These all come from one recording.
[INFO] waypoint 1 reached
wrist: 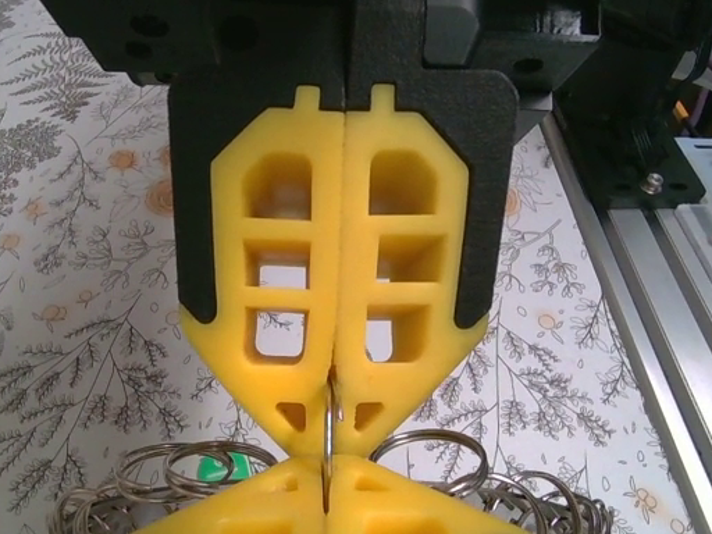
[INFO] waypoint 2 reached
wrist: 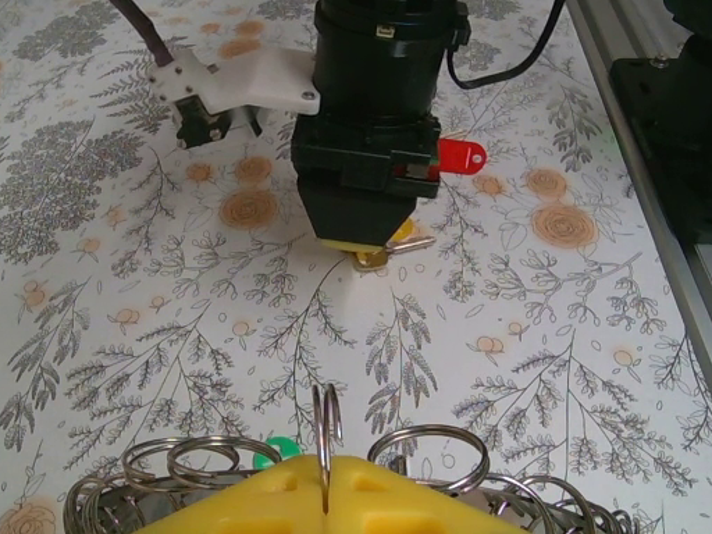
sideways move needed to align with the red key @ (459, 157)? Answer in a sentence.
The side-to-side move that centers the gripper on the red key @ (459, 157) is 0.096 m to the right.
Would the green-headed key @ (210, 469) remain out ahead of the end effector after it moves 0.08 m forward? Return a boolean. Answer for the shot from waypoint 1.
true
